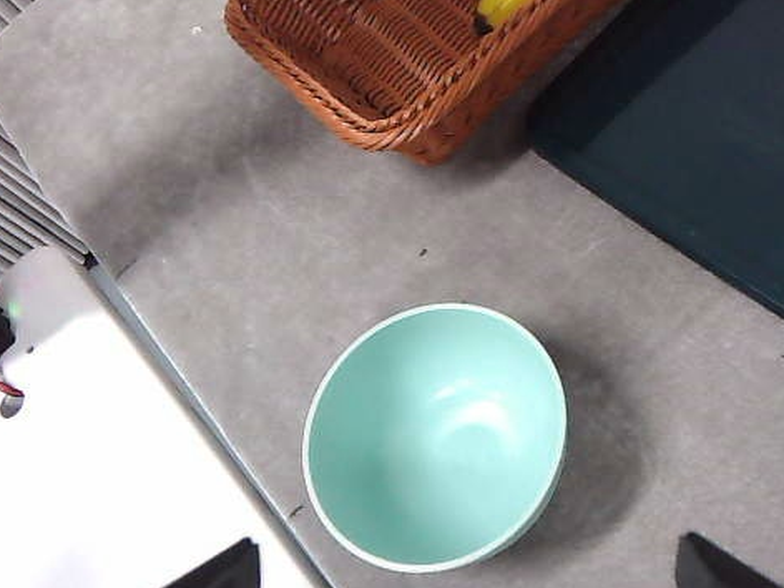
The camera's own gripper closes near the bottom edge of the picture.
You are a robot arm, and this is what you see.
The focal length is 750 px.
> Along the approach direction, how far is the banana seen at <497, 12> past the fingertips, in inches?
14.0in
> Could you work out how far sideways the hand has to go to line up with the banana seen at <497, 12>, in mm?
right by 16mm
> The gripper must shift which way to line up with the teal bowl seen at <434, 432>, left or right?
left
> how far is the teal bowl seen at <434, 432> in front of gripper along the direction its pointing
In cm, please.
23.6cm
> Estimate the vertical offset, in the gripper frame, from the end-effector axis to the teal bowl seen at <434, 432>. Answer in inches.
down by 3.5in
